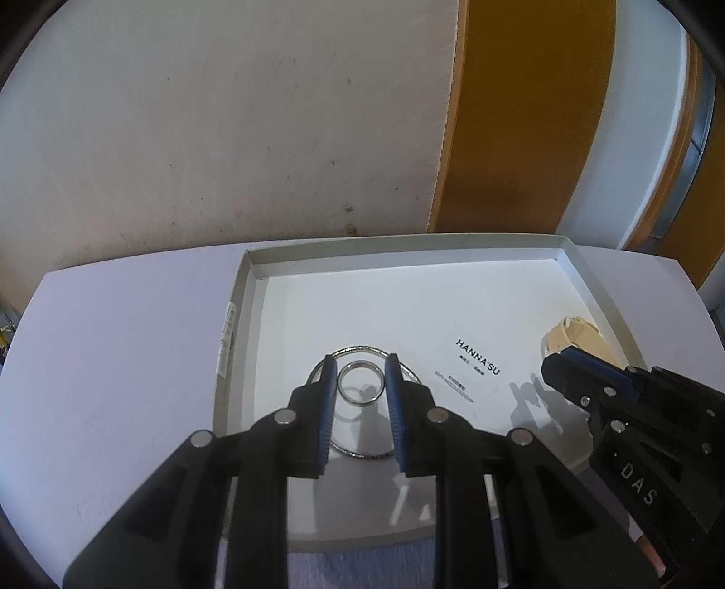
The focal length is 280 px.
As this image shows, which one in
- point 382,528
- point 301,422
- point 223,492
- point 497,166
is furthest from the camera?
point 497,166

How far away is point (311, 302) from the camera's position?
199mm

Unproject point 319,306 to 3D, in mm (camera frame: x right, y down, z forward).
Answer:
(-31, 7, 196)

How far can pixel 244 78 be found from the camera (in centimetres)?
15.2

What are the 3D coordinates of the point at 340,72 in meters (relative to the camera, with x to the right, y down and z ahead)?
(-0.016, -0.170, 0.160)

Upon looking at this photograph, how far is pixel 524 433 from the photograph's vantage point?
0.217 feet

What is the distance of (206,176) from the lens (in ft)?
0.705

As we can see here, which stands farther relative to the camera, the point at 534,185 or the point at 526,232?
the point at 526,232

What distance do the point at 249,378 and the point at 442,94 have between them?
25.5cm

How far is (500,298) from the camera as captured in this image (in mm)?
204

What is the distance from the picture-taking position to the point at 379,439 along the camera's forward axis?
0.451 ft

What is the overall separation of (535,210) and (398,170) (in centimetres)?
15.5

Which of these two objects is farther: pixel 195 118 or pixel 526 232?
pixel 526 232

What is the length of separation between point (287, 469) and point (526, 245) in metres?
0.254

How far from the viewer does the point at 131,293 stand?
20.3 centimetres

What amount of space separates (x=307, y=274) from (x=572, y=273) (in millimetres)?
249

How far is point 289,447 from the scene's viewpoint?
0.067 metres
